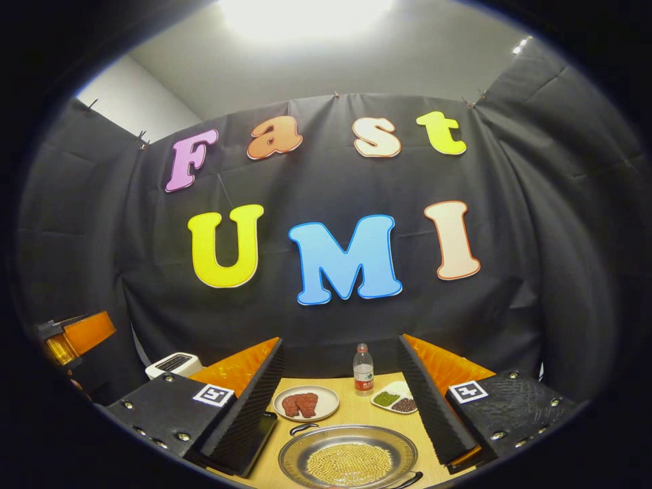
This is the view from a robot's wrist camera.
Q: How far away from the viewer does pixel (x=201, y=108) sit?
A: Measured from the camera, pixel (x=201, y=108) is 1.504 m away.
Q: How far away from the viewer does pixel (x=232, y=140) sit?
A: Measured from the camera, pixel (x=232, y=140) is 0.791 m away.
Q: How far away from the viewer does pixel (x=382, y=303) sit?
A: Measured from the camera, pixel (x=382, y=303) is 0.675 m away.
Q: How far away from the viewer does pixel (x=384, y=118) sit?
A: Measured from the camera, pixel (x=384, y=118) is 0.735 m away.
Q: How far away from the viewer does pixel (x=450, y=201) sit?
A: Measured from the camera, pixel (x=450, y=201) is 0.673 m away.
